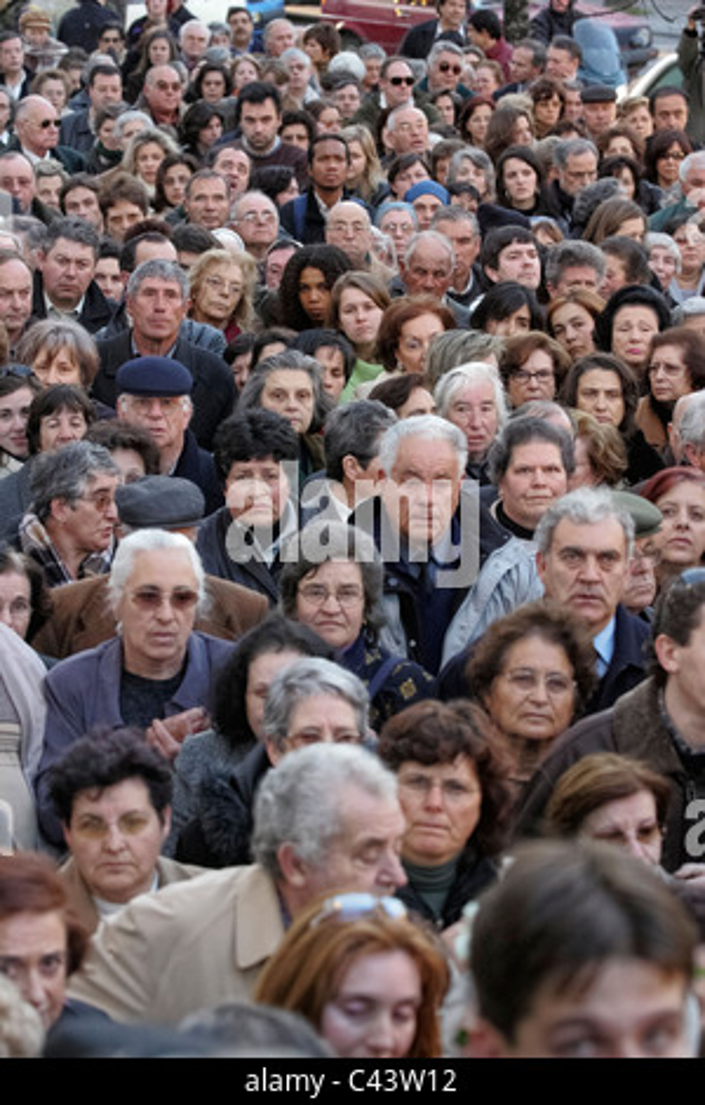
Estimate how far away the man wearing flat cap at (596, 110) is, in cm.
3278.1
